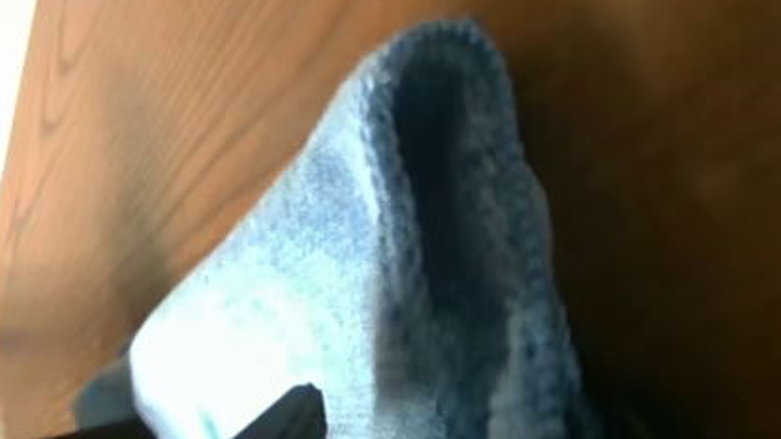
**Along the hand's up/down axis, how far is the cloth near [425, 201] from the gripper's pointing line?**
up: 3.1 centimeters

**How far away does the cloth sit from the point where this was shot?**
about 9.7 centimeters

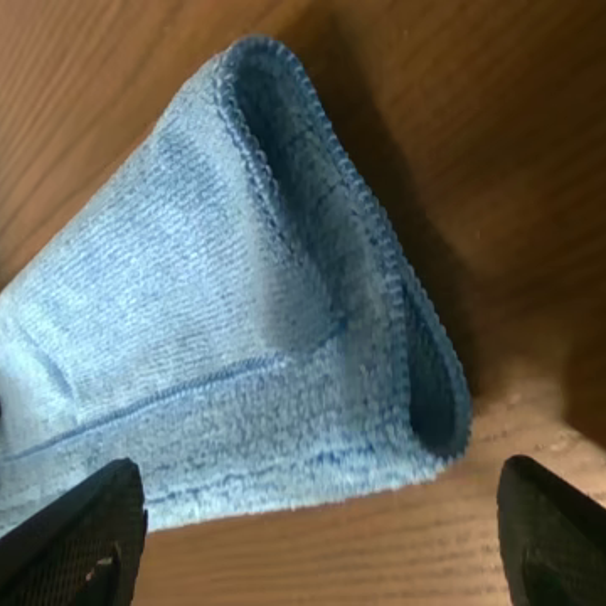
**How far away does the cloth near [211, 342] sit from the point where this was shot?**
about 15.4 centimeters

